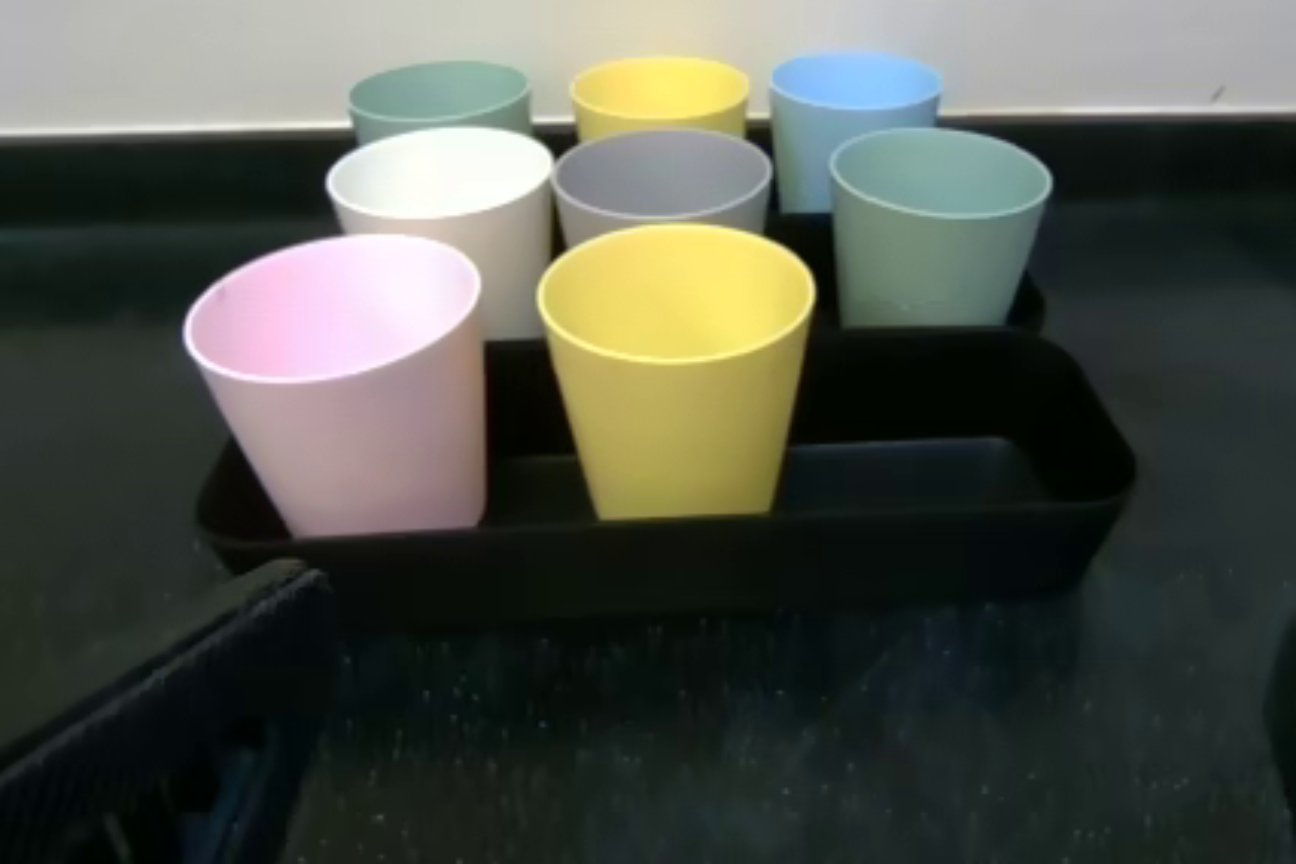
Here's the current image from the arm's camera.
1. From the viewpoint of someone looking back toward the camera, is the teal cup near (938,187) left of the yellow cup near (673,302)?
yes
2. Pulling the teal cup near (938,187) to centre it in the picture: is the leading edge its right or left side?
left
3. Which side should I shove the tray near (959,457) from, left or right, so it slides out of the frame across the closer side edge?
left
